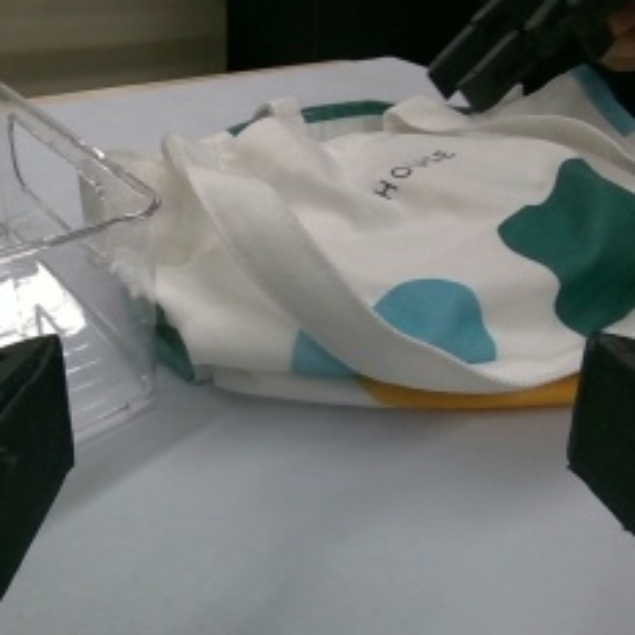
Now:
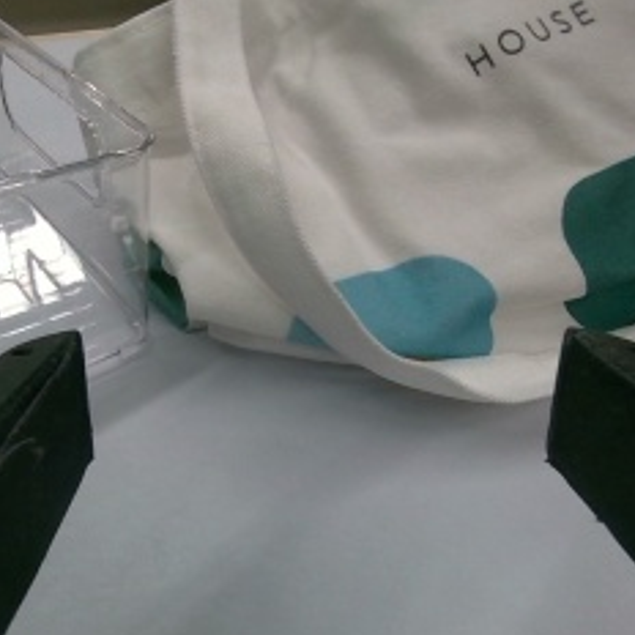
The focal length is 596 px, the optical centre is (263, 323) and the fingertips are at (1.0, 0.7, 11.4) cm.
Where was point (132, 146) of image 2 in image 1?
[140, 209]
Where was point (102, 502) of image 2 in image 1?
[111, 556]
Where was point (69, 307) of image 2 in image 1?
[78, 362]
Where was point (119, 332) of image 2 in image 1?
[126, 387]
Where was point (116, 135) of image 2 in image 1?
[123, 199]
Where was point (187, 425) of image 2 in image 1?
[195, 473]
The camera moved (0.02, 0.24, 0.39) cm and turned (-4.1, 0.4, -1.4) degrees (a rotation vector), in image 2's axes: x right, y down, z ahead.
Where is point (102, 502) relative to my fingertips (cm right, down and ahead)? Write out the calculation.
Match in image 1: (111, 556)
Lens distortion: small
With the camera's turn undone = (111, 556) rotated by (4.1, -0.4, 1.4) degrees = (105, 505)
Shift in x = 105 - 102 = 3 px, too small to triangulate
Depth ≈ 16.8 cm
Right of the camera = (x - centre x) × depth / focal length = (102 - 263) × 16.8 / 596 = -4.5 cm
Down from the camera = (y - centre y) × depth / focal length = (502 - 323) × 16.8 / 596 = 5.0 cm
From the fingertips = (right, down, depth) - fingertips = (-4.5, 5.0, 16.8) - (1.0, 0.7, 11.4) = (-5.5, 4.3, 5.4) cm
Would closing now pinch that exact spot? no
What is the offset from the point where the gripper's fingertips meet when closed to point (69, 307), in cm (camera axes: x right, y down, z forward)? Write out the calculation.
Match in image 1: (78, 362)
Lens distortion: small
With the camera's turn undone = (78, 362) rotated by (4.1, -0.4, 1.4) degrees = (73, 315)
Shift in y = 315 - 307 = 8 px, too small to triangulate
Depth ≈ 19.0 cm
Right of the camera = (x - centre x) × depth / focal length = (69 - 263) × 19.0 / 596 = -6.2 cm
Down from the camera = (y - centre y) × depth / focal length = (307 - 323) × 19.0 / 596 = -0.5 cm
From the fingertips = (right, down, depth) - fingertips = (-6.2, -0.5, 19.0) - (1.0, 0.7, 11.4) = (-7.2, -1.2, 7.6) cm
Would closing now pinch that exact spot? no
